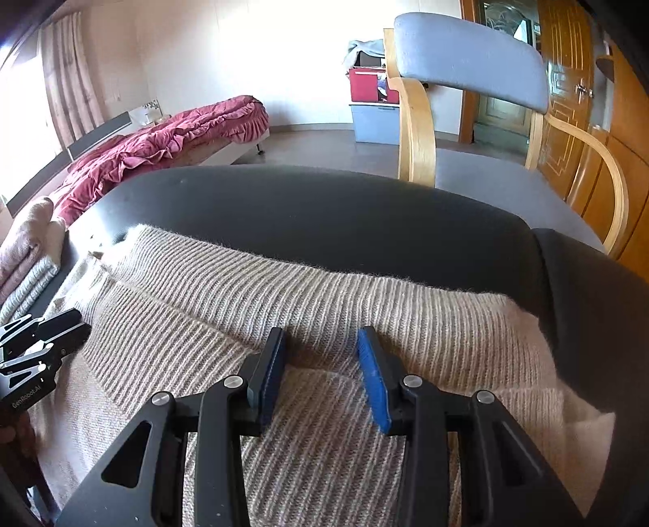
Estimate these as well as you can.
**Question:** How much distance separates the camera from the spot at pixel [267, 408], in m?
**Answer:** ~0.071 meters

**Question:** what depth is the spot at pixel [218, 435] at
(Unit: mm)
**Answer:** ~51 millimeters

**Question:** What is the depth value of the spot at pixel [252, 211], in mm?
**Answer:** ~260 millimeters

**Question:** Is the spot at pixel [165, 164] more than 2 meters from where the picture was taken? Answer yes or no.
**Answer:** no

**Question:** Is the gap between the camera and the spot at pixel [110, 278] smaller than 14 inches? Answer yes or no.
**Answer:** yes

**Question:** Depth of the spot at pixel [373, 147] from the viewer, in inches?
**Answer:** ~67.1 inches

